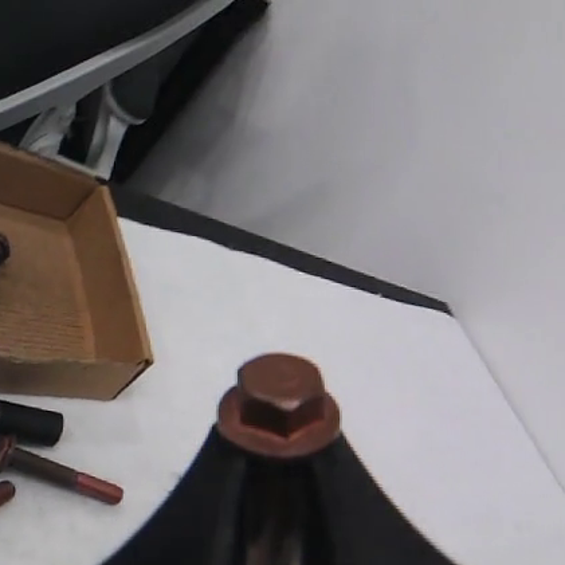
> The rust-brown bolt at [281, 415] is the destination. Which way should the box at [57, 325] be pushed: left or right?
Right.
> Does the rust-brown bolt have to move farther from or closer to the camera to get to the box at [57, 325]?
Farther.
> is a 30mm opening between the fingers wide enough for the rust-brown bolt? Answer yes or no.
Yes.
